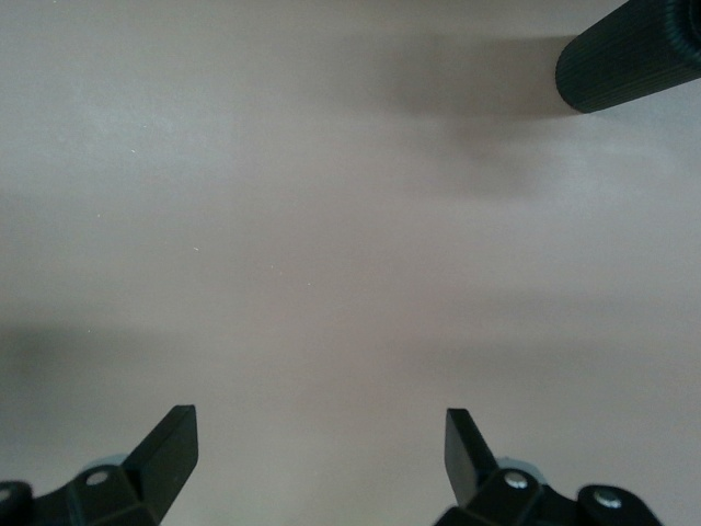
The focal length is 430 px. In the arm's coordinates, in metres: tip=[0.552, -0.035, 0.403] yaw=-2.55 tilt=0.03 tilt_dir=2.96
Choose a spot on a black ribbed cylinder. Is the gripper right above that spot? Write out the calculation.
Black ribbed cylinder: pixel (641, 52)
Spot straight below the gripper: (336, 269)
Offset right in the image ≈ 0.275 m
Offset up in the image ≈ 0.215 m
Image right, in the arm's axes = (cos(yaw), sin(yaw)) = (cos(-2.55), sin(-2.55)) = (-0.830, -0.558)
Image up, in the arm's axes = (-sin(yaw), cos(yaw)) = (0.558, -0.830)
Move = offset right × image right + offset up × image up = 0.275 × (-0.830, -0.558) + 0.215 × (0.558, -0.830) = (-0.108, -0.332) m
Target = tip + move = (0.552, -0.035) + (-0.108, -0.332) = (0.444, -0.367) m
Distance to move = √((-0.108)² + (-0.332)²) = 0.349 m
Lined up (within 0.02 m)? 0.349 ≥ 0.02, so no
